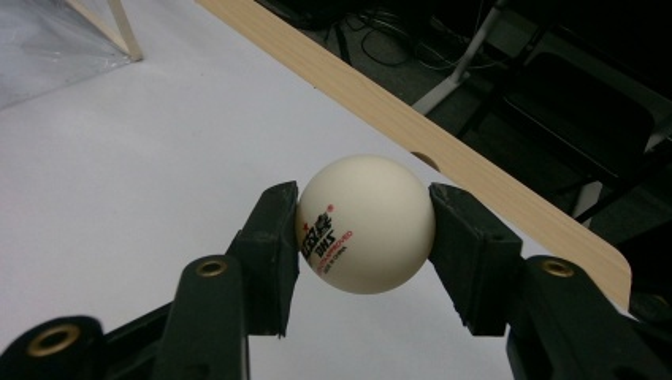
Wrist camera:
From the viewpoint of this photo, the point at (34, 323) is 0.20 m away.
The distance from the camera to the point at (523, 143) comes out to 1.50 m.
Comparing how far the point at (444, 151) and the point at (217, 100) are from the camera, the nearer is the point at (217, 100).
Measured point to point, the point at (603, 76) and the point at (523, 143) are 0.44 m apart.
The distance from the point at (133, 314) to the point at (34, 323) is 0.05 m.
